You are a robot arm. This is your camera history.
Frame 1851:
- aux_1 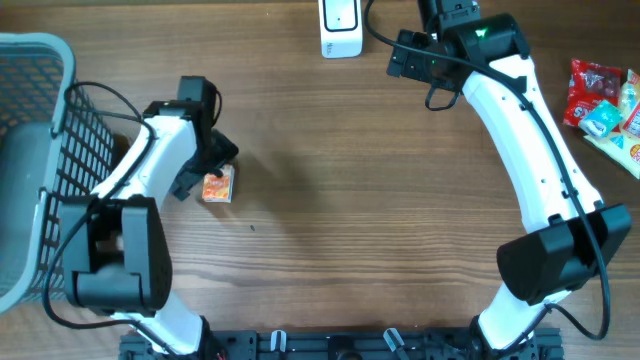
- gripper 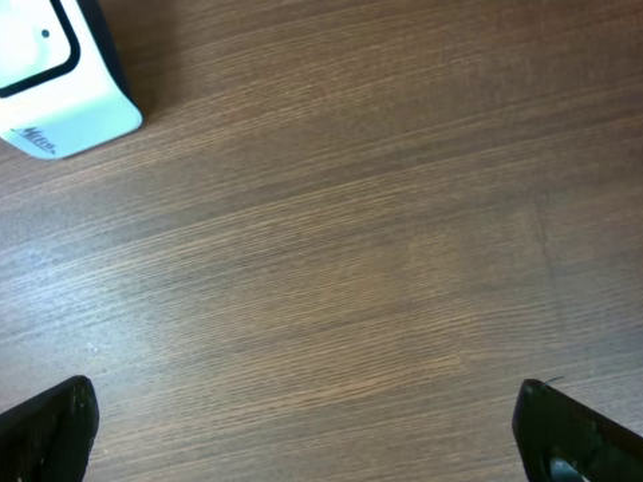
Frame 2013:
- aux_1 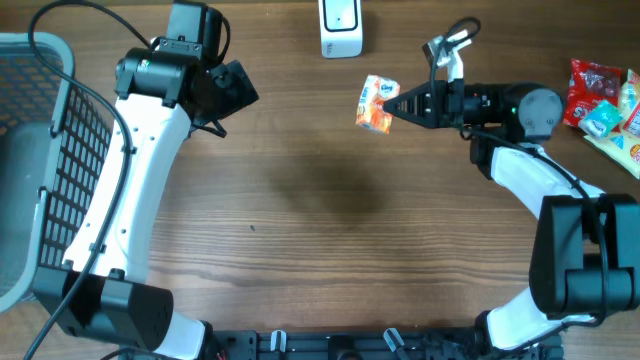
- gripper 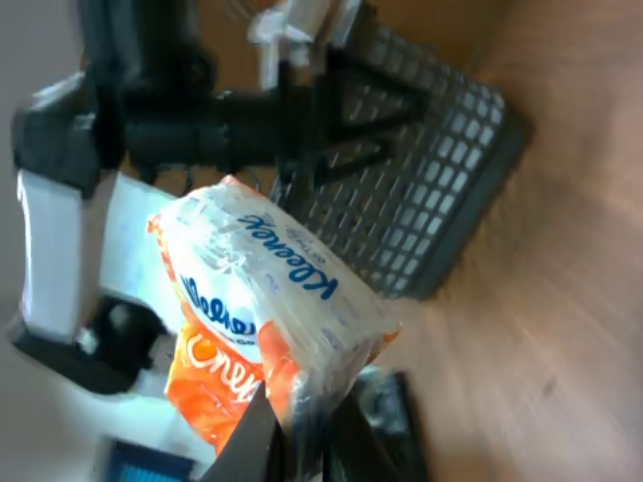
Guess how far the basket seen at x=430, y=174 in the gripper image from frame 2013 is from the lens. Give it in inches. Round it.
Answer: 23
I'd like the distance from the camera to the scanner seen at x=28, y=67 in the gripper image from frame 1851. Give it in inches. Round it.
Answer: 10
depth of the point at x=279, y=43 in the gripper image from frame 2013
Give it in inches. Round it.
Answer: 12
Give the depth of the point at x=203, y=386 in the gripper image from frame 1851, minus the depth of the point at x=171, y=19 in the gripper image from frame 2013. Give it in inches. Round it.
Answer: 2
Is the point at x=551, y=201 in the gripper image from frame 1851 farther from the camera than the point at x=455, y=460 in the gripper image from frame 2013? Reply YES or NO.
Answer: NO
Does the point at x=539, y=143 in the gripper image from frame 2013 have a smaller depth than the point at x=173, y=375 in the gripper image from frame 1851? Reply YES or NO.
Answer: NO
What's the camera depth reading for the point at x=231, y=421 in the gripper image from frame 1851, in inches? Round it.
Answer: 12
